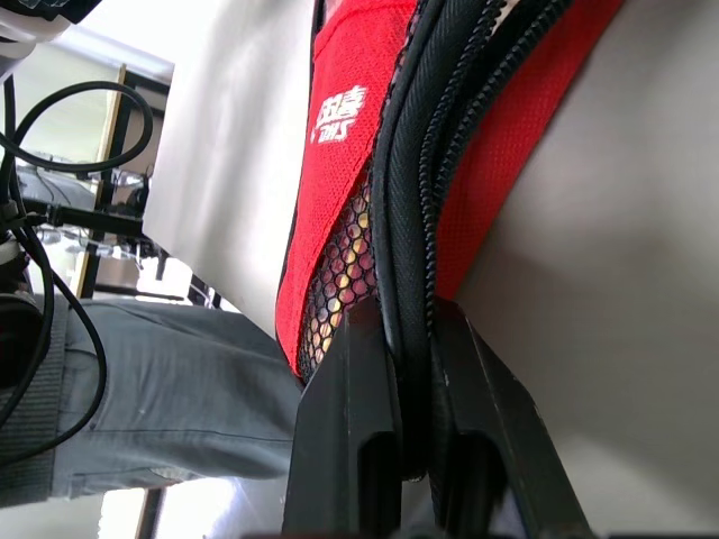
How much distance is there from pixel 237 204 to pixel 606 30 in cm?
28.1

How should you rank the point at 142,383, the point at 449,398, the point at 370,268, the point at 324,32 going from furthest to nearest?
the point at 142,383 → the point at 324,32 → the point at 370,268 → the point at 449,398

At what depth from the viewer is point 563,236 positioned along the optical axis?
10.1cm

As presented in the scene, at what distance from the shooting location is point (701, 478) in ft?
0.254

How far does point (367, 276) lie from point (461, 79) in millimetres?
41

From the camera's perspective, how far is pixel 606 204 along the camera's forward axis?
94mm

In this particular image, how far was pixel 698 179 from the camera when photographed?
0.264ft

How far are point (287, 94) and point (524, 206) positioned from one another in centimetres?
21.5

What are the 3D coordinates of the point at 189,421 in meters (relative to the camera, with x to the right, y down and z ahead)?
(-0.231, 0.216, 0.631)

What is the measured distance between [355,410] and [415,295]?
21mm

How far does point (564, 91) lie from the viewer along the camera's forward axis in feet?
0.337

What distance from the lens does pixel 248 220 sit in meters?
0.313

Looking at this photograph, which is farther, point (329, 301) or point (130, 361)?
point (130, 361)

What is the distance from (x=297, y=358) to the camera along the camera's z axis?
4.73 inches

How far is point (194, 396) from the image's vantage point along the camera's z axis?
2.108ft

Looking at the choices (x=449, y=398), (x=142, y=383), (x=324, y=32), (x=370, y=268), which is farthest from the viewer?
(x=142, y=383)

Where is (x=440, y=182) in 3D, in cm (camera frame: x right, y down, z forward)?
(1.5, -1.5, 7.7)

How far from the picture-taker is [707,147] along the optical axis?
0.080 meters

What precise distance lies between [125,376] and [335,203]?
1.959 feet

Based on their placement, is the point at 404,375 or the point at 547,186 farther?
the point at 547,186

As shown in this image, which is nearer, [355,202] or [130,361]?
[355,202]

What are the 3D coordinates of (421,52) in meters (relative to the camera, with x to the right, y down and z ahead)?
(0.012, -0.036, 0.073)

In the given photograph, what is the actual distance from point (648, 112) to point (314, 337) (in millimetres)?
87
